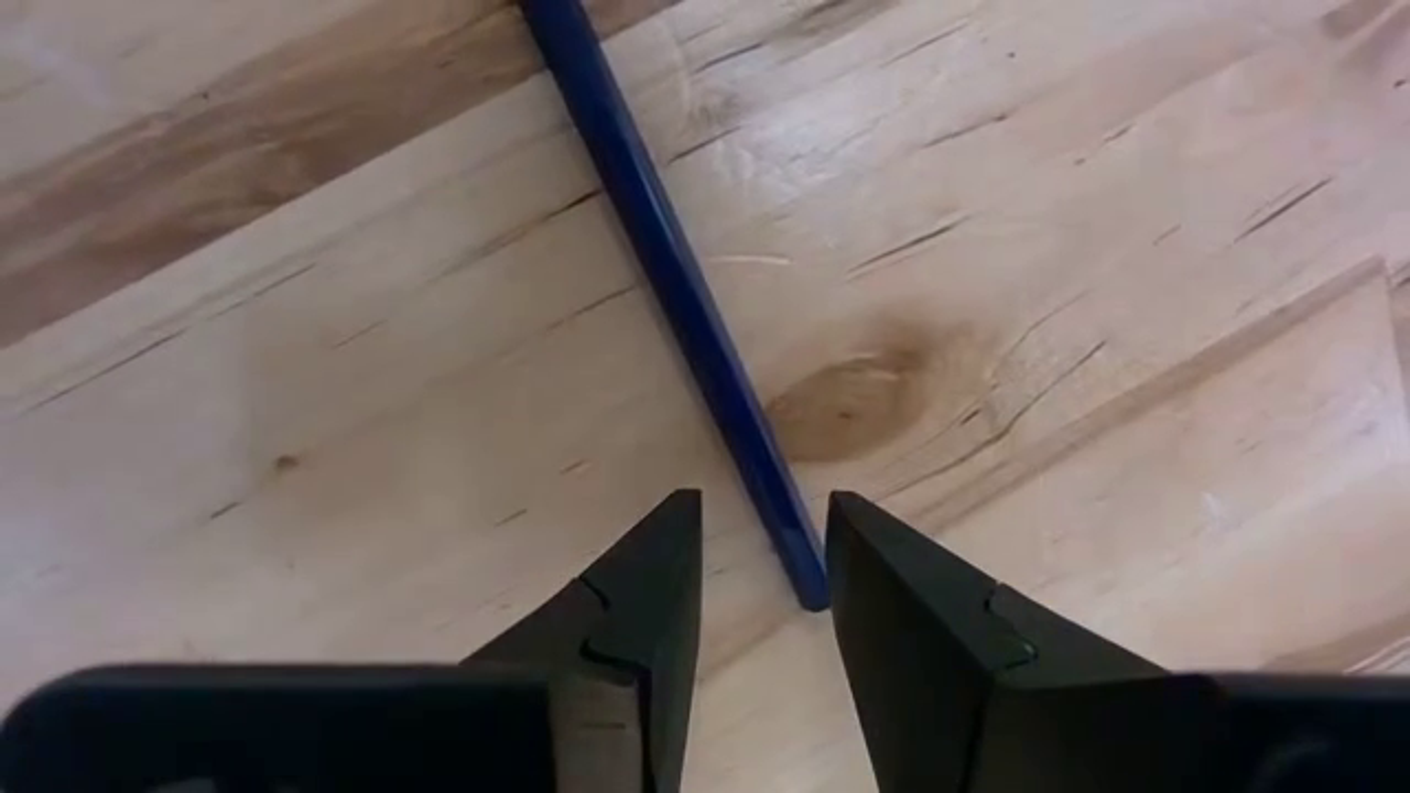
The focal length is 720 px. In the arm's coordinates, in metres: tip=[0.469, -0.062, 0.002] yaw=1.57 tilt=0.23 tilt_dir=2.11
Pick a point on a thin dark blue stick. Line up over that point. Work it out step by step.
Thin dark blue stick: pixel (670, 278)
Going straight down, the gripper lands at: (763, 510)
Error right in the image ~ -0.015 m
Error up in the image ~ 0.038 m
Image right, in the arm's axes = (cos(yaw), sin(yaw)) = (cos(1.57), sin(1.57)) = (0.001, 1.000)
Image up, in the arm's axes = (-sin(yaw), cos(yaw)) = (-1.000, 0.001)
Move = error right * image right + error up * image up = -0.015 * (0.001, 1.000) + 0.038 * (-1.000, 0.001) = (-0.038, -0.015) m
Target = tip + move = (0.469, -0.062) + (-0.038, -0.015) = (0.431, -0.077) m
Distance to move = sqrt((-0.038)**2 + (-0.015)**2) = 0.041 m
Already lined up (within 0.02 m)? 0.041 >= 0.02, so no
